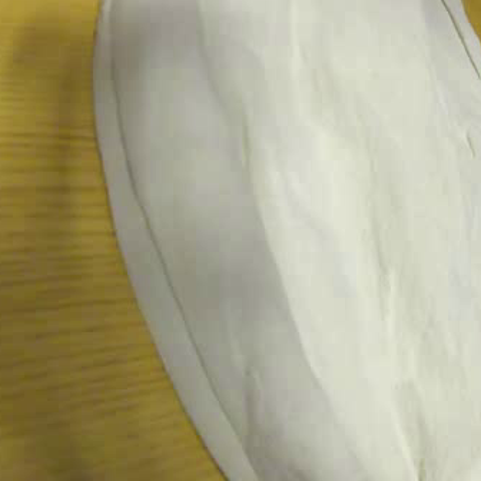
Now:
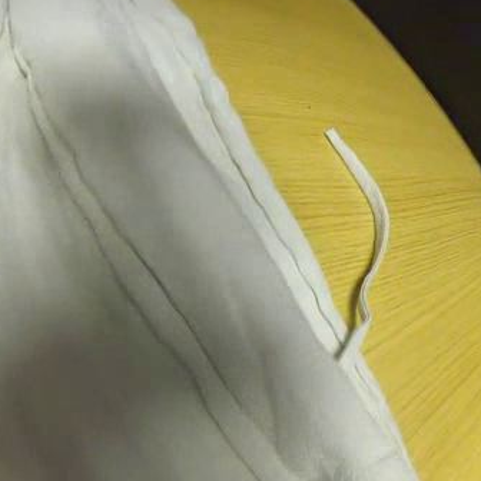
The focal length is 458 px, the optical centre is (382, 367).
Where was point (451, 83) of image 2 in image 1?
out of view
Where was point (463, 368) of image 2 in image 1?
out of view
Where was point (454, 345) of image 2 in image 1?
out of view
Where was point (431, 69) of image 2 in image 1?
out of view
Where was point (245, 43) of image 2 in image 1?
out of view
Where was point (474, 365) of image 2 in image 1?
out of view
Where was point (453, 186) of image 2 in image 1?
out of view
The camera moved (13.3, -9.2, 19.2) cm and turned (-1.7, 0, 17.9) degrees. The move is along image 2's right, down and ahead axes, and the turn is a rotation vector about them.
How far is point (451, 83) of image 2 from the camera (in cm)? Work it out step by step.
Match in image 1: out of view, so can't triangulate
Depth ≈ 38.5 cm
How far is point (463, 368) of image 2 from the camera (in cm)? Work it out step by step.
Match in image 1: out of view, so can't triangulate
Depth ≈ 25.7 cm
